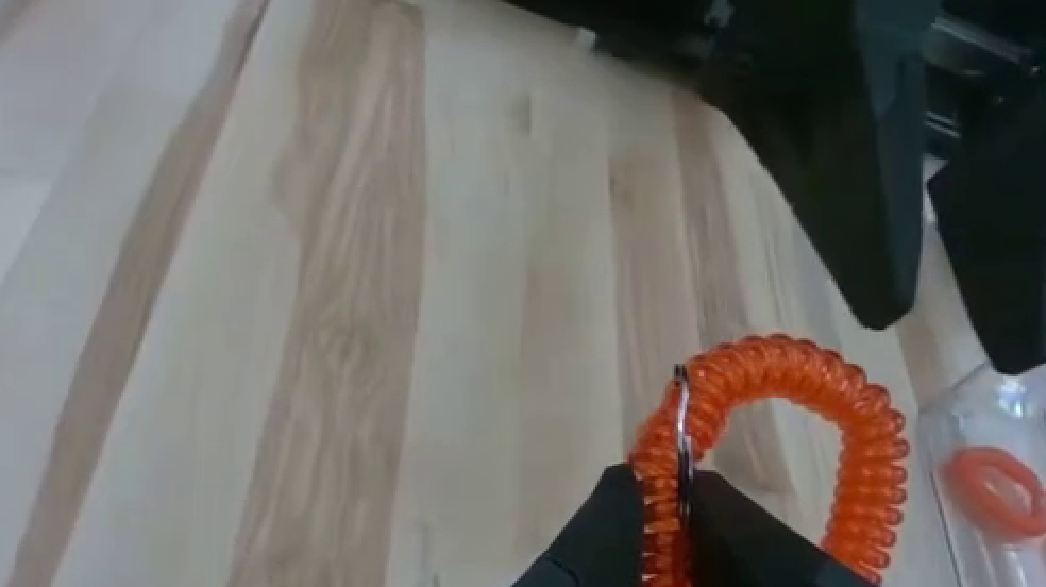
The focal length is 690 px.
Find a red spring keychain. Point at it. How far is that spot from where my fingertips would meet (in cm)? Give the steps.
Where the fingertips would meet: pixel (665, 495), depth ~ 10.9 cm
Red spring keychain: pixel (1000, 492), depth ~ 35.9 cm
Forward = object depth - fingertip depth = 35.9 - 10.9 = 25.0 cm
Right of the fingertips ~ 20.0 cm
Down from the fingertips ~ 4.1 cm
Straight-line distance = sqrt(forward**2 + right**2 + down**2) = sqrt(25.0**2 + 20.0**2 + 4.1**2) = 32.3 cm
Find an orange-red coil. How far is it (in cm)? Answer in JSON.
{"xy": [757, 369], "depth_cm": 10.0}
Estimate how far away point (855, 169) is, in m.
0.12
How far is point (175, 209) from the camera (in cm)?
25.9
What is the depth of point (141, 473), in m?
0.21
